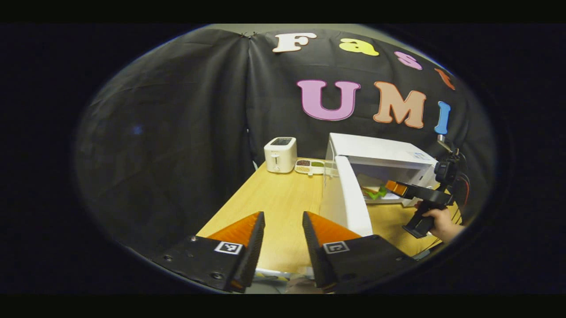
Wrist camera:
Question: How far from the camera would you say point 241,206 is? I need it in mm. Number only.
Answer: 462

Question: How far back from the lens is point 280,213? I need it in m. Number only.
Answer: 0.435

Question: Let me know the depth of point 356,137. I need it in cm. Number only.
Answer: 48.8

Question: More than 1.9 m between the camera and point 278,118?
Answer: No.

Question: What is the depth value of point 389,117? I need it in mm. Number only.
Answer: 539

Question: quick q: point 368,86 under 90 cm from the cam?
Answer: Yes.

